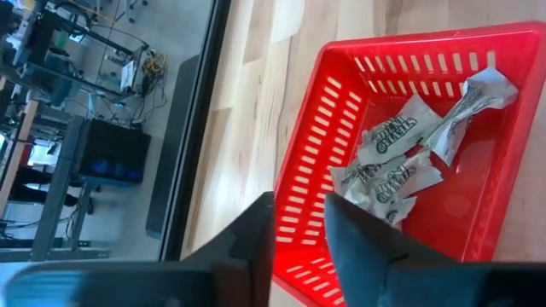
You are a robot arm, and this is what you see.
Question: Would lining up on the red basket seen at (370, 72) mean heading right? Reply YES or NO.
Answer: YES

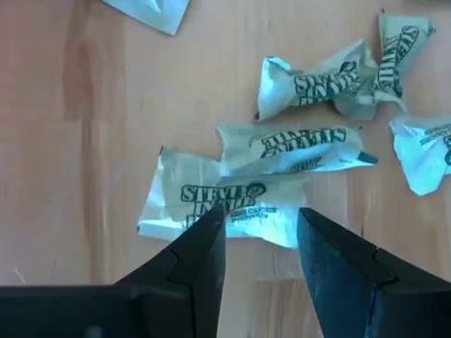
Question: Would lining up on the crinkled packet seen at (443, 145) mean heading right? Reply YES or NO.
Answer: YES

